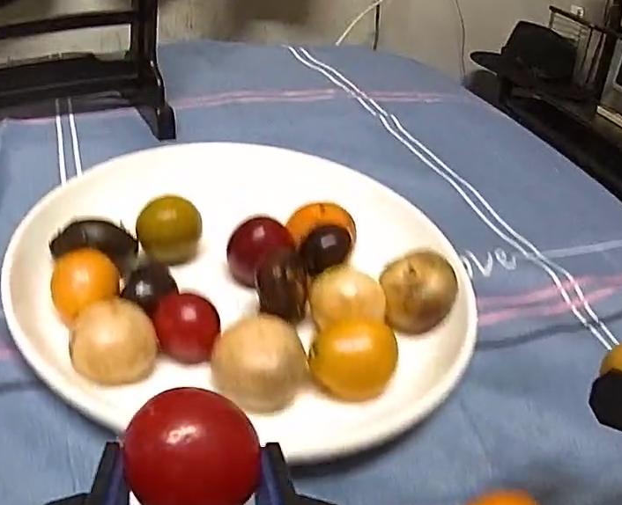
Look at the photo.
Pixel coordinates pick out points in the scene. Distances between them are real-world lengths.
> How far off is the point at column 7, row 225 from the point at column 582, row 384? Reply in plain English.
Taking depth into account, the point at column 582, row 384 and the point at column 7, row 225 are 38.2 cm apart.
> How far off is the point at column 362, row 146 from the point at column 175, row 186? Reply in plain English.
Taking depth into account, the point at column 175, row 186 and the point at column 362, row 146 are 19.5 cm apart.
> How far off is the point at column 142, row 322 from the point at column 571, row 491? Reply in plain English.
Taking depth into account, the point at column 571, row 491 and the point at column 142, row 322 are 22.9 cm apart.
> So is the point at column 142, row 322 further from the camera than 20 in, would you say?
No
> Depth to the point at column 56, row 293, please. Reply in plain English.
Along the camera's viewing axis, the point at column 56, row 293 is 24.2 cm out.
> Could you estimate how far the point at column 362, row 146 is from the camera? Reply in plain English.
From the lens, the point at column 362, row 146 is about 48.7 cm away.
